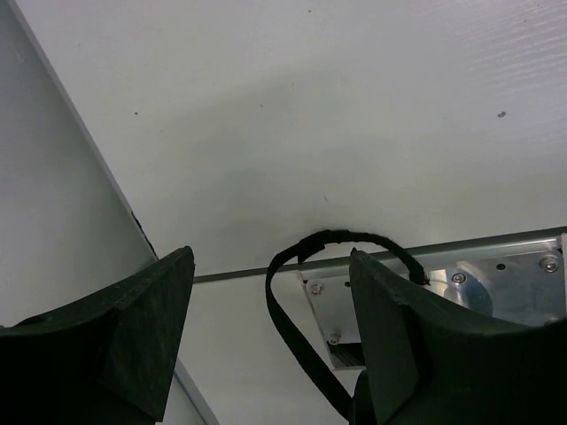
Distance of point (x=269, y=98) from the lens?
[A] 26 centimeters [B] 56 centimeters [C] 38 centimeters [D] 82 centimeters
A
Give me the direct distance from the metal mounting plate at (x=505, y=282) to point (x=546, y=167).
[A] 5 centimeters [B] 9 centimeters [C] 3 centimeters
B
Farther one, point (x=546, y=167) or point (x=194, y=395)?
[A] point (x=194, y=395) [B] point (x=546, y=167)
A
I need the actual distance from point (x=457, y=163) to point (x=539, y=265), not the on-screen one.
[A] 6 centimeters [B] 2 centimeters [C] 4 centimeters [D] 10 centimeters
D
